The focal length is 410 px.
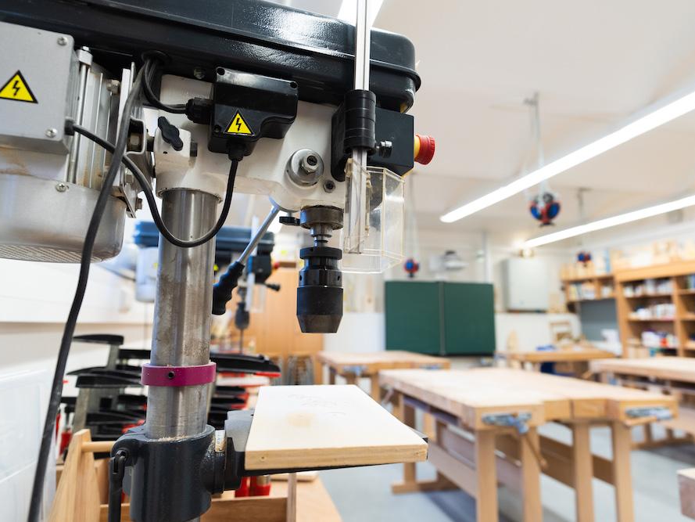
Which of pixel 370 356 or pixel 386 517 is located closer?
pixel 386 517

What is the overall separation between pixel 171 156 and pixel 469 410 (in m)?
1.49

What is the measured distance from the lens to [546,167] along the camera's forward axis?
2957 mm

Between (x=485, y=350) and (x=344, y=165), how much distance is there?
258 inches

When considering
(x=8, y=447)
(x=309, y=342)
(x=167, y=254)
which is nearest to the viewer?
(x=167, y=254)

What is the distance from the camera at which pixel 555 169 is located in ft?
9.73

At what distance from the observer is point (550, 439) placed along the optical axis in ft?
7.70

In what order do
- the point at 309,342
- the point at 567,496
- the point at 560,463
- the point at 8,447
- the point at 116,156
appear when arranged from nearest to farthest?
the point at 116,156
the point at 8,447
the point at 560,463
the point at 567,496
the point at 309,342

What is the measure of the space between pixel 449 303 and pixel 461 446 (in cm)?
413

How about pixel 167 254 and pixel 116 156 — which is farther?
pixel 167 254

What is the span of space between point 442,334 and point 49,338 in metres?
5.60

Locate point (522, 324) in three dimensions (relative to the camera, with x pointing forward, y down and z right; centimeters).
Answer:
(714, 112, 309)

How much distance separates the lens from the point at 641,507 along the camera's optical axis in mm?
2418

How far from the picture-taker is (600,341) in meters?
7.00

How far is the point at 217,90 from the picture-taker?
51 centimetres

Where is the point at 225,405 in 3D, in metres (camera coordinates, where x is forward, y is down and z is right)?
(1.37, 0.48, -0.40)

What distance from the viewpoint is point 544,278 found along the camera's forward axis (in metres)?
7.19

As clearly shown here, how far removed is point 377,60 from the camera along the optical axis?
1.85 feet

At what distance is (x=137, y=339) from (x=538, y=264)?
6497 mm

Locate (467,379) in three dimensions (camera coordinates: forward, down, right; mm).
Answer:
(2324, 679, 685)

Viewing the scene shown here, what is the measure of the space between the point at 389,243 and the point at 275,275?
16.2 feet

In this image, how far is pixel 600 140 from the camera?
2.64 metres

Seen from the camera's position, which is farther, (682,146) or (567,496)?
(682,146)
